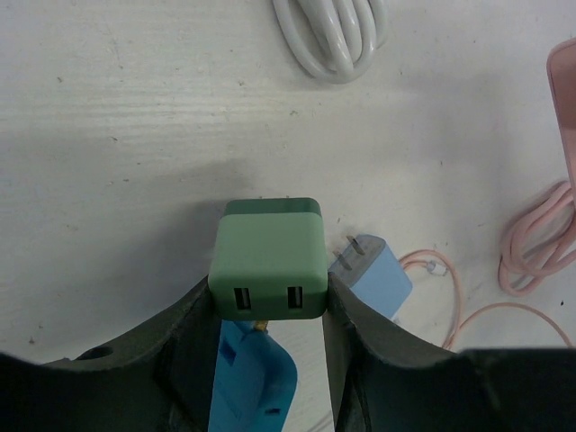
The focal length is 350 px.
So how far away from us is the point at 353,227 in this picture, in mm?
224
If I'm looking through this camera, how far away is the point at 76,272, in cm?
14.7
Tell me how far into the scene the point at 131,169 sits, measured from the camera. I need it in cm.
15.2
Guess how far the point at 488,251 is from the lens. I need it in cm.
31.4
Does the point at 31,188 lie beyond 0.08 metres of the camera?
Yes.
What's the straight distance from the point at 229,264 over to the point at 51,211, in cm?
7.9
